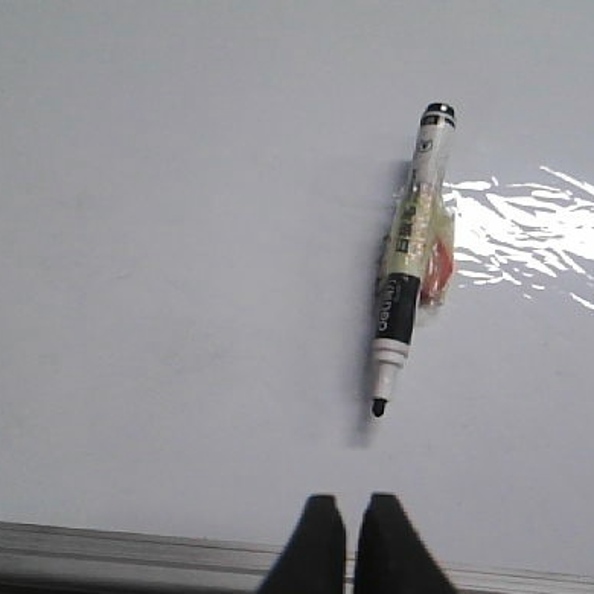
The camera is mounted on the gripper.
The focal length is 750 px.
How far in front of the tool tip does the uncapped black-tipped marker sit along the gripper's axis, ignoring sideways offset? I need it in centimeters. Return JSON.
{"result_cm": 19.4}
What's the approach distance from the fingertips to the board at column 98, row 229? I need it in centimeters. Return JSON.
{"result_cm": 22.3}
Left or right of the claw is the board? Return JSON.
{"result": "left"}
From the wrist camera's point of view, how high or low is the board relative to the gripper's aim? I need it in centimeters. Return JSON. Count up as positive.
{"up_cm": 0.1}
